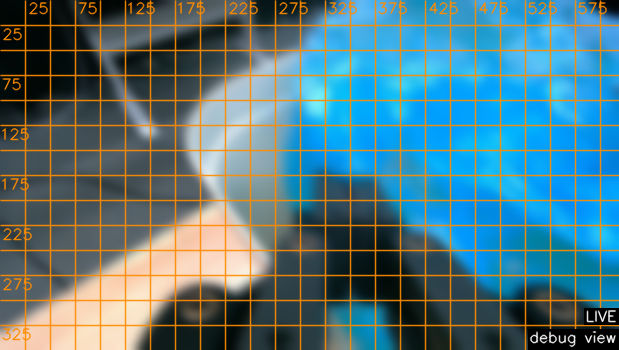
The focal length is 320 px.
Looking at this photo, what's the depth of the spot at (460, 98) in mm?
~107 millimeters

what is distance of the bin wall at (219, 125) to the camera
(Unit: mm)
~134 millimeters

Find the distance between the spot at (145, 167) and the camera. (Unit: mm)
~1336 millimeters

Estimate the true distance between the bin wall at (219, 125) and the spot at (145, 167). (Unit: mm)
~1372 millimeters

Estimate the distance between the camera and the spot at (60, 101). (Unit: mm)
~1604 millimeters

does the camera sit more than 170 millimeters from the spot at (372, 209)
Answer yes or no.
No

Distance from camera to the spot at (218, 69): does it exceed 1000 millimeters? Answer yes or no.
Yes

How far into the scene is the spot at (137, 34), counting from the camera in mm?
~1498 millimeters

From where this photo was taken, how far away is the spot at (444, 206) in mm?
~99 millimeters

